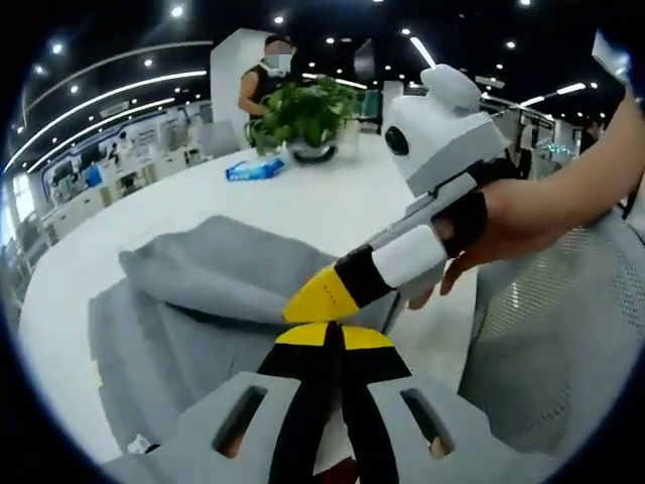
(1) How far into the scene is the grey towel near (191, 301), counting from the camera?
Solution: ~15.7 centimetres.
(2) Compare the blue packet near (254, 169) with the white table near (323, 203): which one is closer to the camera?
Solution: The white table.
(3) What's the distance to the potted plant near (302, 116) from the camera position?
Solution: ~58.0 centimetres.
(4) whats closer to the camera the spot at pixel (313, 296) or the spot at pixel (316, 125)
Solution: The spot at pixel (313, 296).
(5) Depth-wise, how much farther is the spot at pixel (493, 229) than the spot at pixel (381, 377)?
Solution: ~4.9 centimetres.
